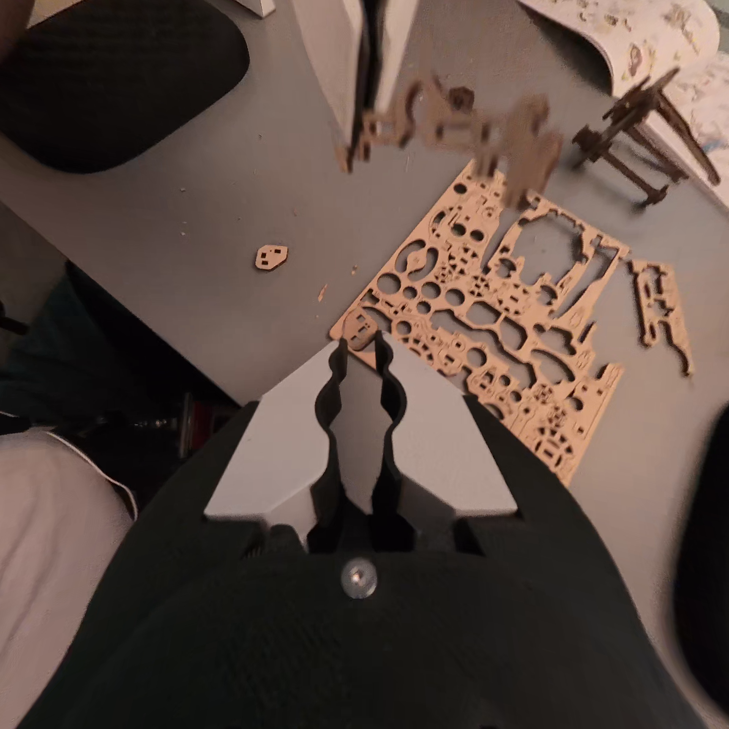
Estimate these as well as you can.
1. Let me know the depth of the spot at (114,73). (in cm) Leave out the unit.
21.8
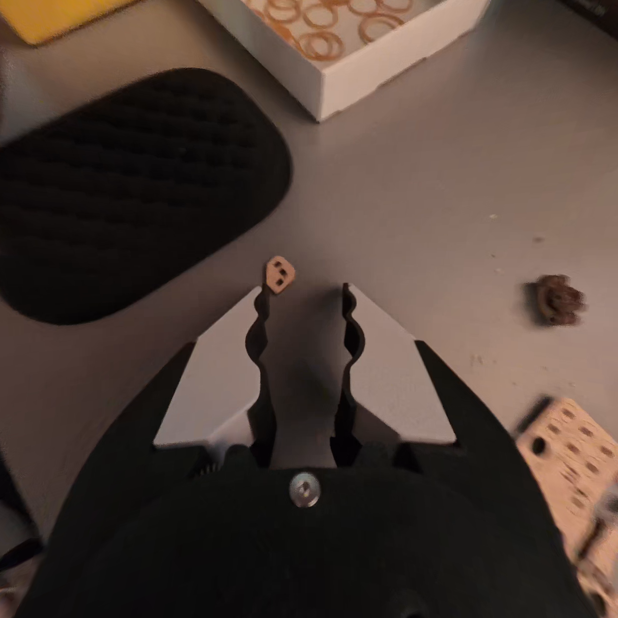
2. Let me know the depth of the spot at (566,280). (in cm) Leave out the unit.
15.3
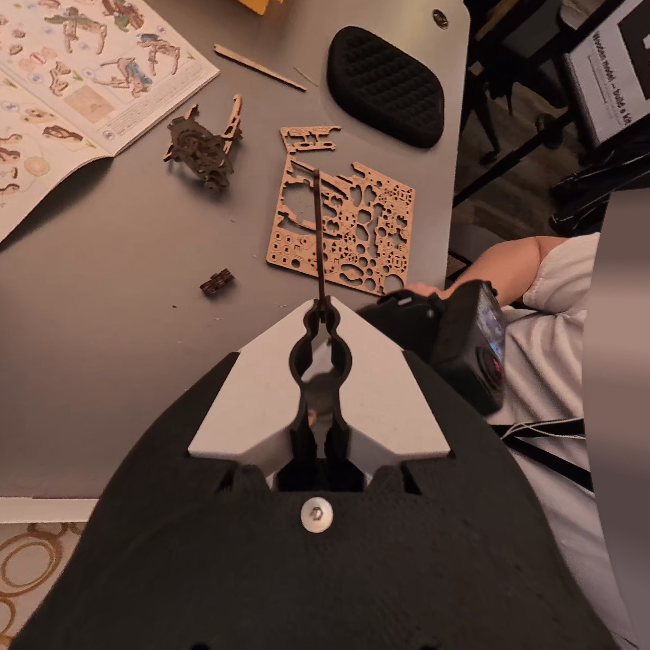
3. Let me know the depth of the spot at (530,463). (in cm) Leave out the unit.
31.6
